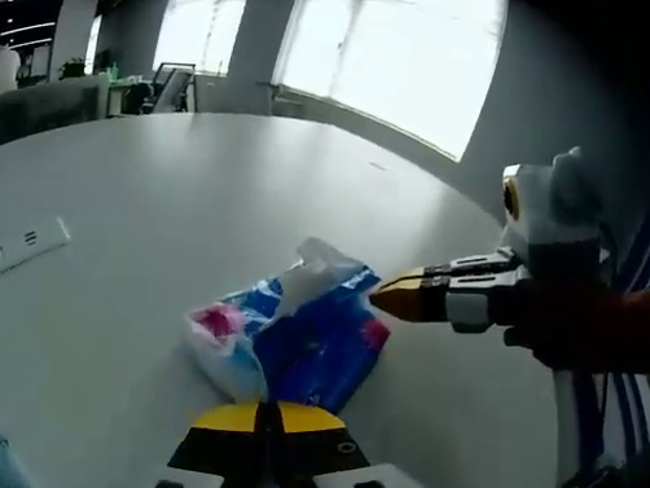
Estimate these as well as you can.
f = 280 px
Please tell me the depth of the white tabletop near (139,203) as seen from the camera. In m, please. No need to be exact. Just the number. 0.25
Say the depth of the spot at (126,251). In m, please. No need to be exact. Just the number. 0.19
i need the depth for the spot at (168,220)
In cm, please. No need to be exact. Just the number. 25
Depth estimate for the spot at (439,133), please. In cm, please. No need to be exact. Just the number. 181
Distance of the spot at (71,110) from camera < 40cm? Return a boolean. false
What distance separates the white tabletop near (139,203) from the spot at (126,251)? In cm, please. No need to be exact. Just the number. 9
